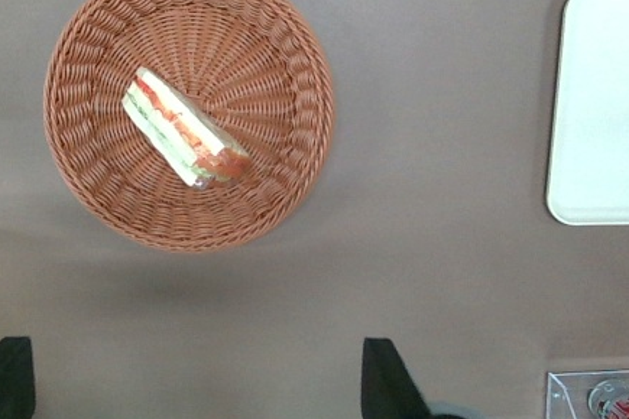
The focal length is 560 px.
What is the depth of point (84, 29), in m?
0.560
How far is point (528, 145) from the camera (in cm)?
62.1
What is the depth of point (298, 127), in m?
0.592
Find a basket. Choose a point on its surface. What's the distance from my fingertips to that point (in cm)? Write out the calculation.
Where the fingertips would meet: pixel (202, 347), depth: about 16.3 cm
Basket: pixel (247, 74), depth: about 59.7 cm
Ahead = object depth - fingertip depth = 59.7 - 16.3 = 43.4 cm
Right of the fingertips: about 1.6 cm
Down from the fingertips: about -15.2 cm
Straight-line distance = sqrt(ahead^2 + right^2 + down^2) = sqrt(43.4^2 + 1.6^2 + (-15.2)^2) = 46.0 cm
